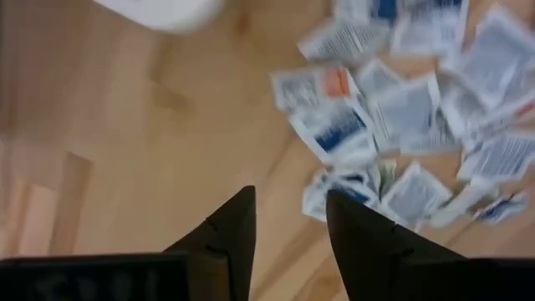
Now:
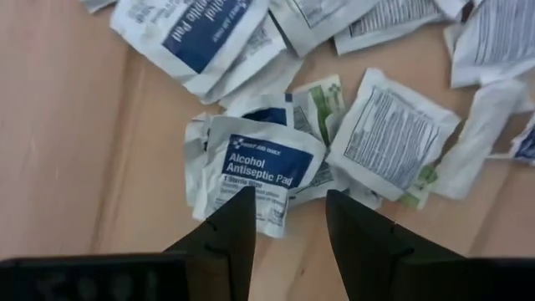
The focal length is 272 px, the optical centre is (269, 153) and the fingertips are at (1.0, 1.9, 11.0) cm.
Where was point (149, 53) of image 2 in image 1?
[305, 141]
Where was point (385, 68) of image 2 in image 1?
[423, 164]
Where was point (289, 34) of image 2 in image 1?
[379, 145]
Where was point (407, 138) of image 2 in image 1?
[421, 200]
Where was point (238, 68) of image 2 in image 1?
[348, 154]
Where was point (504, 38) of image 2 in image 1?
[492, 164]
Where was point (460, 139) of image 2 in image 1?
[450, 203]
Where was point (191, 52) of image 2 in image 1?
[327, 144]
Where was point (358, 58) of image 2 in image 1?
[410, 156]
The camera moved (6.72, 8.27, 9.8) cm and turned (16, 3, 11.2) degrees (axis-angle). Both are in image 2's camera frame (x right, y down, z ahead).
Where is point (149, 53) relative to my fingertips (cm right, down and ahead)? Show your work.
In image 1: (305, 141)
Lens distortion: small
Corrected for the turn = (305, 141) rotated by (-16, -3, -11.2) degrees = (296, 212)
Parallax in y = 212 − 53 = 159 px
Pixels from centre = 212 − 153 = 59 px
Depth = (focal length × move down − pixels from centre × move ahead) ÷ parallax = (272 × 8.27 − 59 × 9.8) ÷ 159 = (2249.44 − 578.2) ÷ 159 = 1671.24 ÷ 159 = 10.5 cm
Right of the camera = (x − centre x) × depth ÷ focal length = (149 − 269) × 10.5 ÷ 272 = -4.6 cm
Down from the camera = (y − centre y) × depth ÷ focal length = (53 − 153) × 10.5 ÷ 272 = -3.9 cm
From the fingertips = (right, down, depth) − fingertips = (-4.6, -3.9, 10.5) − (1.0, 1.9, 11.0) = (-5.6, -5.8, -0.5) cm
Would closing now pinch that exact spot? no
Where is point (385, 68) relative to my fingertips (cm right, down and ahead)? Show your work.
In image 1: (423, 164)
Lens distortion: small
Corrected for the turn = (423, 164) rotated by (-16, -3, -11.2) degrees = (416, 211)
Parallax in y = 211 − 68 = 143 px
Pixels from centre = 211 − 153 = 58 px
Depth = (focal length × move down − pixels from centre × move ahead) ÷ parallax = (272 × 8.27 − 58 × 9.8) ÷ 143 = (2249.44 − 568.4) ÷ 143 = 1681.04 ÷ 143 = 11.8 cm
Right of the camera = (x − centre x) × depth ÷ focal length = (385 − 269) × 11.8 ÷ 272 = 5.0 cm
Down from the camera = (y − centre y) × depth ÷ focal length = (68 − 153) × 11.8 ÷ 272 = -3.7 cm
From the fingertips = (right, down, depth) − fingertips = (5.0, -3.7, 11.8) − (1.0, 1.9, 11.0) = (4.0, -5.6, 0.8) cm
Would closing now pinch that exact spot? no
